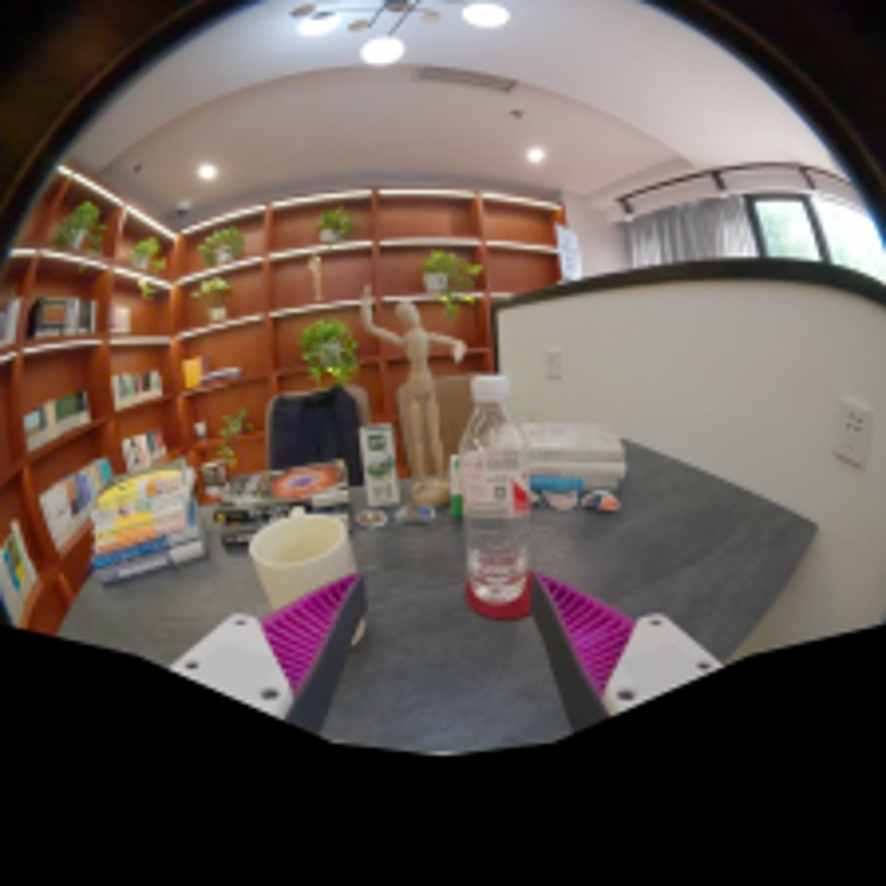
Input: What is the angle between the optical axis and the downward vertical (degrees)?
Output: 73
